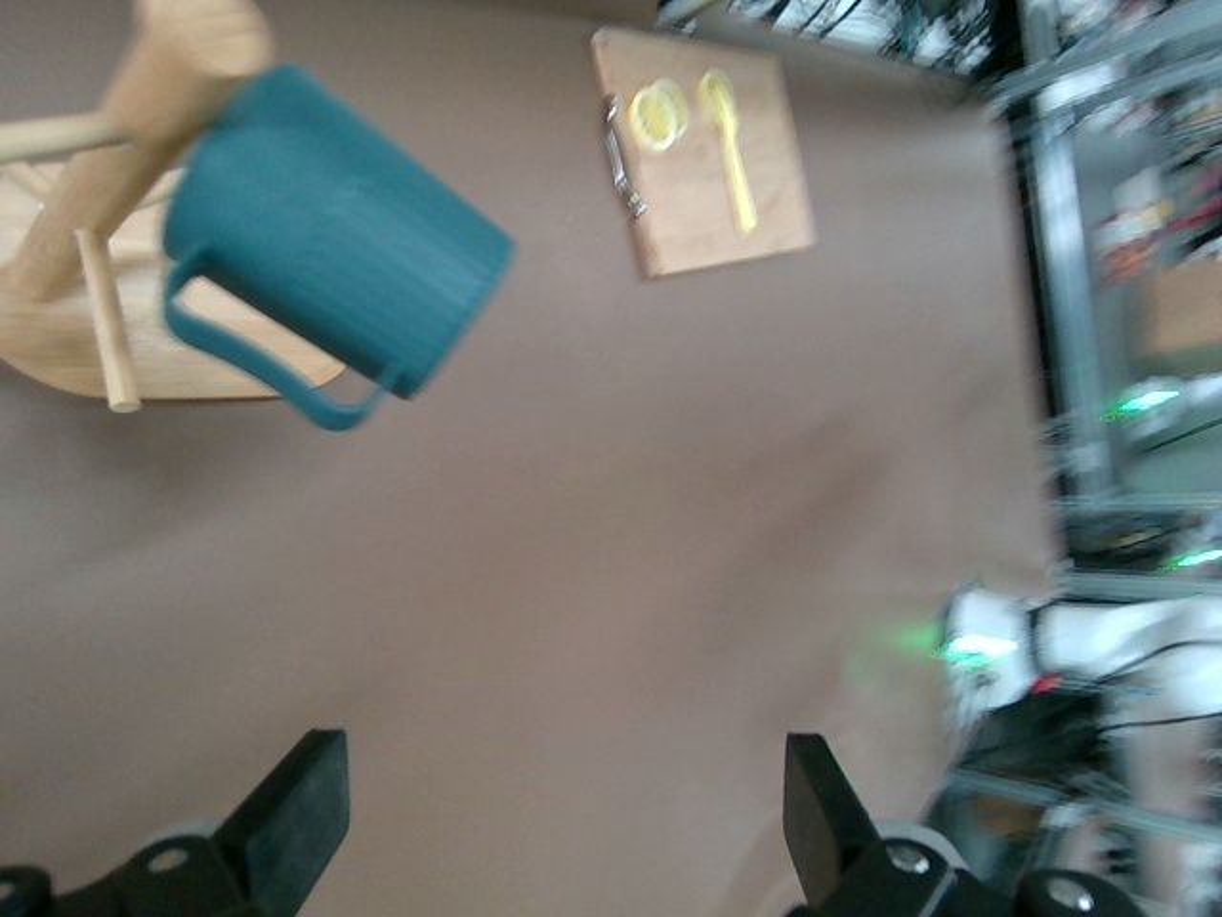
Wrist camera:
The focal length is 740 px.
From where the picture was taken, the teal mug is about 23.0 centimetres away.
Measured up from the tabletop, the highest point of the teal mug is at 28.7 centimetres.
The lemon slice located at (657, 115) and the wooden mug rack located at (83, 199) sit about 58.4 centimetres from each other.
